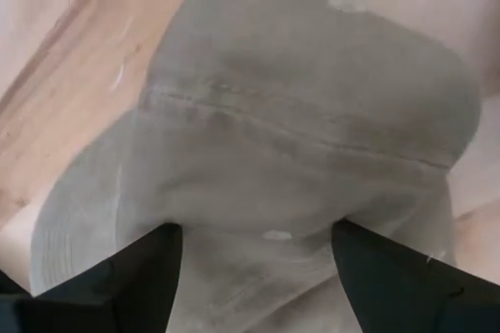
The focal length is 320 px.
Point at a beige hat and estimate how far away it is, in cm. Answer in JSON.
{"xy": [301, 123], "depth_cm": 12.0}
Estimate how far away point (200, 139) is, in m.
0.12
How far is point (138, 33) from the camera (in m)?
0.14
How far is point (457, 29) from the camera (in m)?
0.12
